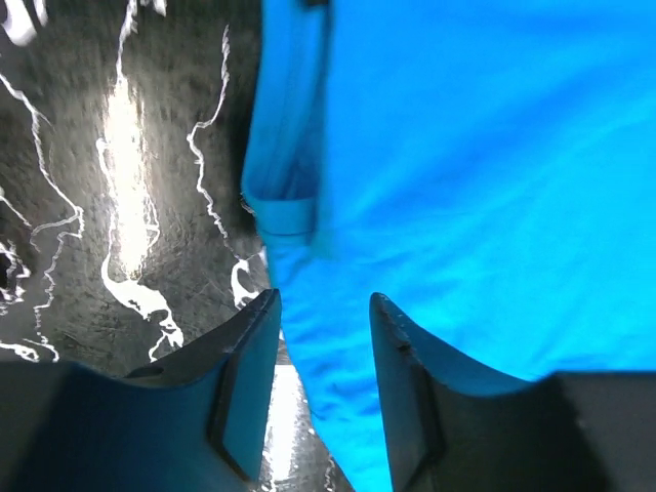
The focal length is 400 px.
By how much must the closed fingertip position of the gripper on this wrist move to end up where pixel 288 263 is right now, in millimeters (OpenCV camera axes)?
(-17, -13, 35)

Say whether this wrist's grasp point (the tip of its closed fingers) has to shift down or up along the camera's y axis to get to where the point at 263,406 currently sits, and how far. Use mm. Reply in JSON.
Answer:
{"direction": "down", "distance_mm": 31}

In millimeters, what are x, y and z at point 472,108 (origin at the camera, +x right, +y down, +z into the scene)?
(61, -61, 170)

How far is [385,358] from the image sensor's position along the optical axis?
0.405 ft

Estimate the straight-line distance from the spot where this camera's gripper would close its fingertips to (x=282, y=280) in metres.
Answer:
0.043

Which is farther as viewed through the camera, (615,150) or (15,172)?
(615,150)

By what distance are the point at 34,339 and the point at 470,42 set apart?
0.226m

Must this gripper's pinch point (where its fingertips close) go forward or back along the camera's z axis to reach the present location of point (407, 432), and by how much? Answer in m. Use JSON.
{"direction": "back", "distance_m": 0.059}

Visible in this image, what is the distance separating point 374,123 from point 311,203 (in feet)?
0.139

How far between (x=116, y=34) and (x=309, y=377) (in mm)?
172

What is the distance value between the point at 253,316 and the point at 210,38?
104 mm

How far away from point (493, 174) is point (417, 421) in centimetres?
13.7

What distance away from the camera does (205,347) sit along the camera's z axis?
89mm

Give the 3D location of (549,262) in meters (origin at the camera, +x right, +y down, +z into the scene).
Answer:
(0.122, 0.007, 0.220)

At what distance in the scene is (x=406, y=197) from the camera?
17.7 centimetres

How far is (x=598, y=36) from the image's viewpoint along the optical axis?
0.166 meters

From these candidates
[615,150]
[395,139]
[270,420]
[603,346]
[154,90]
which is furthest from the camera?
[603,346]

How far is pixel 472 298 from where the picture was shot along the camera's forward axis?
219mm

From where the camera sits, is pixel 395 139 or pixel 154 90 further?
pixel 395 139

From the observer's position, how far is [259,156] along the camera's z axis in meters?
0.164

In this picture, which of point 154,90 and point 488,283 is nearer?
point 154,90

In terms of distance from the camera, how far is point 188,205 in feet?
0.550

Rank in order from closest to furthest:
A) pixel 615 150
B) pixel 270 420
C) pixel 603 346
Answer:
pixel 615 150
pixel 270 420
pixel 603 346

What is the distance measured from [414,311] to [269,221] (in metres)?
0.095

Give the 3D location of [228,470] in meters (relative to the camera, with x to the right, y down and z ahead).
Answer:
(-0.022, 0.048, 0.085)

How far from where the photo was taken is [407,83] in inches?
6.36

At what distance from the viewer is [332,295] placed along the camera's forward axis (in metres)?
0.196
